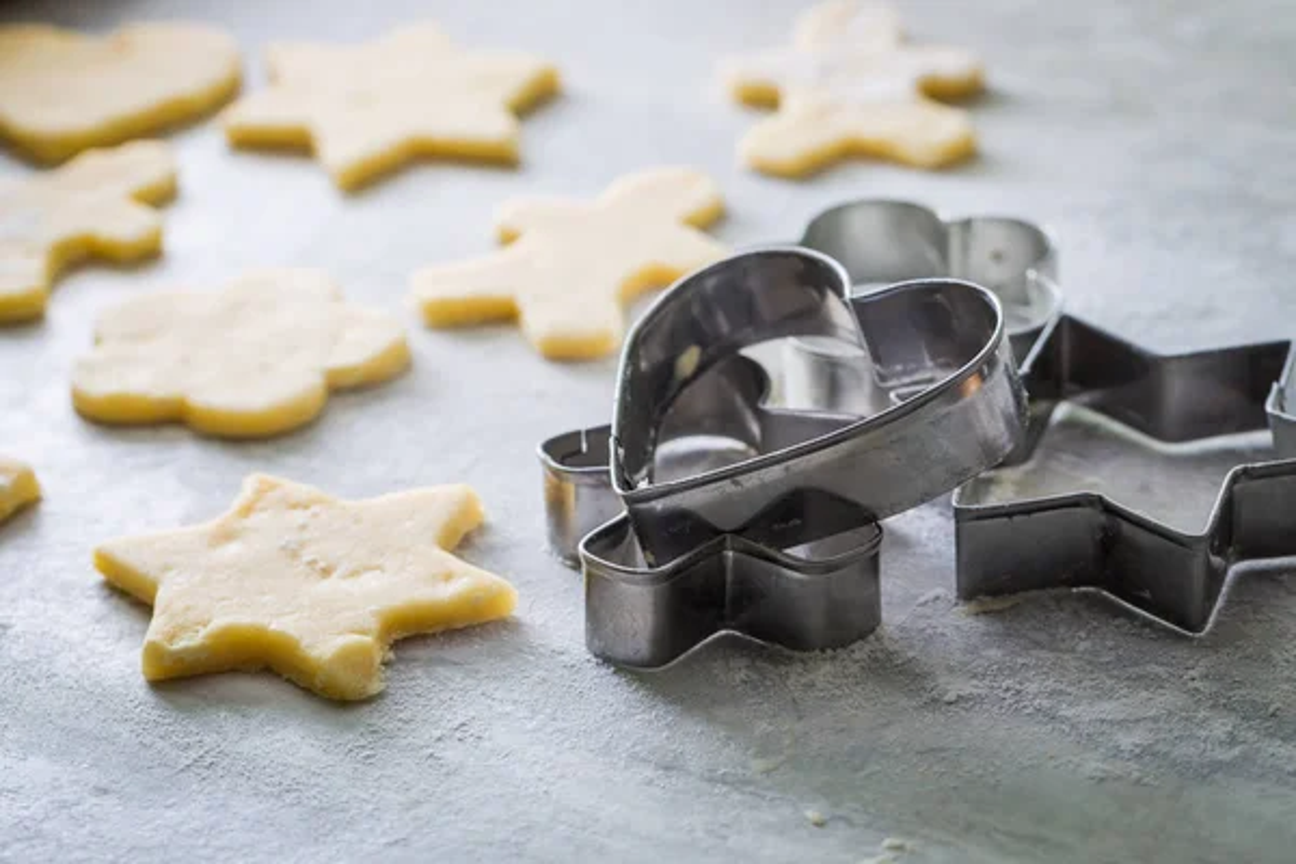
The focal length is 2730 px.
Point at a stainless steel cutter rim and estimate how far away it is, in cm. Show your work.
Position in the image: (841, 433)
Edge pixels: (616, 493), (1001, 316)
Apparent span = sqrt((1001 - 616)**2 + (493 - 316)**2) = 424 px
Actual span ~ 6.0 cm
Depth = focal length * actual span / apparent span = 2730 * 6.0 / 424 = 38.6 cm
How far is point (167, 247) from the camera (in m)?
0.539
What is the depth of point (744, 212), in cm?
54.0
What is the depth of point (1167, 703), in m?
0.390
